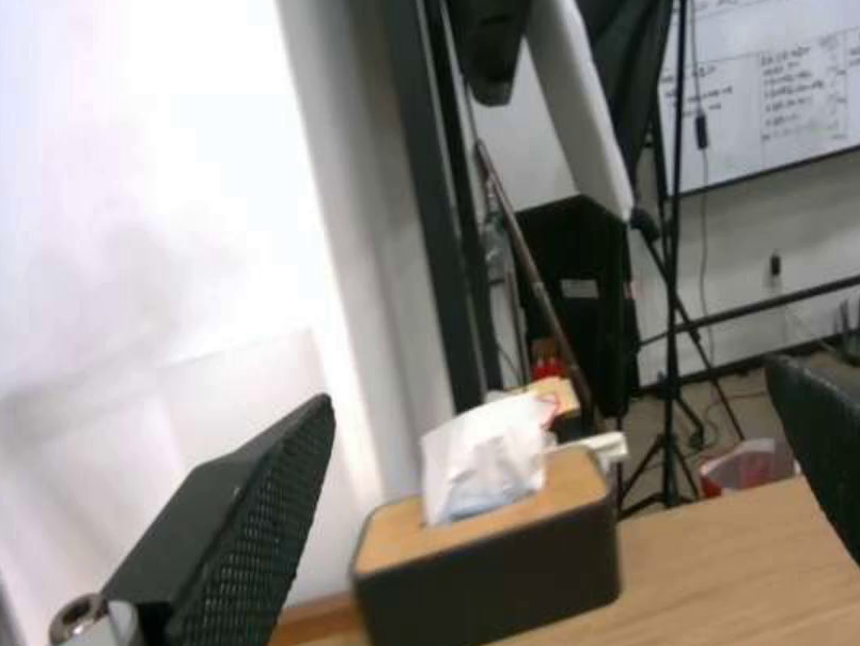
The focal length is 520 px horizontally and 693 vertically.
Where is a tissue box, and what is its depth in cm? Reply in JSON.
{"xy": [486, 568], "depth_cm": 46.3}
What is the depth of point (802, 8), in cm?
209.3
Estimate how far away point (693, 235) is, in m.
2.482
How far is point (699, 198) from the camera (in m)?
2.442
